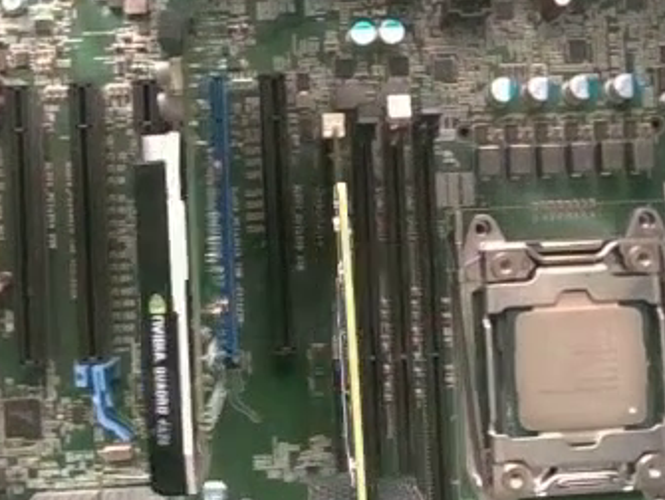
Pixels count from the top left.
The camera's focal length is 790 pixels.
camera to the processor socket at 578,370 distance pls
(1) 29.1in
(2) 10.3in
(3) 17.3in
2
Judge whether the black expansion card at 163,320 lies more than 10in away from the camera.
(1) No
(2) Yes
1
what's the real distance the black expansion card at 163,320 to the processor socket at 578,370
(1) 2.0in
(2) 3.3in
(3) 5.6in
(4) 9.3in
3
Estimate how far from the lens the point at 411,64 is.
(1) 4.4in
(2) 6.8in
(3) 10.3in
3
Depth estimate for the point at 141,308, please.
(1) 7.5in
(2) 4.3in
1
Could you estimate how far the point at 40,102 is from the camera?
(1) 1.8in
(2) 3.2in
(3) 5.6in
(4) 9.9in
4
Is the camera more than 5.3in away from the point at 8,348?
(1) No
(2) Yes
2
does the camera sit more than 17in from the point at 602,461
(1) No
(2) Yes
1
